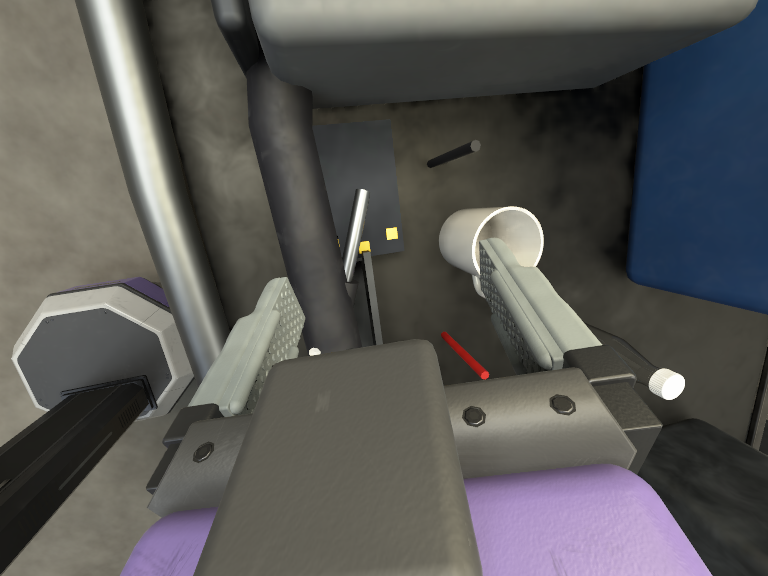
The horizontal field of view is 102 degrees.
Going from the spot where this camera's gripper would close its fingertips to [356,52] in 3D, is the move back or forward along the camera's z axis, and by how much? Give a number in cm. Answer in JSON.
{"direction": "forward", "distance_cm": 10.8}

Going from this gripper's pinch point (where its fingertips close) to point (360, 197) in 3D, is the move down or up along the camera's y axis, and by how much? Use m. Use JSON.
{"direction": "up", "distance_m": 0.102}

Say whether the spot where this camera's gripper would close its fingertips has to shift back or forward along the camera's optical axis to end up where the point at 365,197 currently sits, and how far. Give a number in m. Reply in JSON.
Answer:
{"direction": "forward", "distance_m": 0.205}

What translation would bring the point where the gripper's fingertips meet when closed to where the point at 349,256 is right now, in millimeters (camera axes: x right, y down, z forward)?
(-42, -35, 215)

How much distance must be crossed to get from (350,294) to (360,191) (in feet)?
0.402

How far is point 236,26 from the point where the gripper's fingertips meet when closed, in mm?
252

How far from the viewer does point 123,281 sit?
1062 mm

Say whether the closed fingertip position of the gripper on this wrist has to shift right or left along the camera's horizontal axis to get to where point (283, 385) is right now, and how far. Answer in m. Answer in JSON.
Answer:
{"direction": "left", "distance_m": 0.018}

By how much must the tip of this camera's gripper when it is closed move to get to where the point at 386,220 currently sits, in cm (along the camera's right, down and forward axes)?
(0.3, -9.5, 29.2)

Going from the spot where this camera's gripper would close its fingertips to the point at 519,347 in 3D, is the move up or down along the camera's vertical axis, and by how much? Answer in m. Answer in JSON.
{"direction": "down", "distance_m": 0.024}

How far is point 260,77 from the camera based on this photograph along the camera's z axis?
309mm

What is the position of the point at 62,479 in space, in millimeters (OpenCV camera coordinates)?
(-721, 430, 696)

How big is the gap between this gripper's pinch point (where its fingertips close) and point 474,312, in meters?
0.418

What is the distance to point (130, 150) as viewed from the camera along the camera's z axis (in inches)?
13.34

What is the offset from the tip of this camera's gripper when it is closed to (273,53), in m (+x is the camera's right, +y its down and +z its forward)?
(-0.092, -0.190, 0.097)

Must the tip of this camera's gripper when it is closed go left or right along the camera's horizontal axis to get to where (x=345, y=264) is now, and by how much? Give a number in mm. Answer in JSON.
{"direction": "left", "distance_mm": 48}

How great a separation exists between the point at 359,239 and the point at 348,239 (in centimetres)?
1.3

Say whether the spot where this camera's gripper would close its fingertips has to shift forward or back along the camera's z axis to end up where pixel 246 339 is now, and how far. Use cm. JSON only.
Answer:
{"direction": "back", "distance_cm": 4.1}

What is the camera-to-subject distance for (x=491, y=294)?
13.7cm
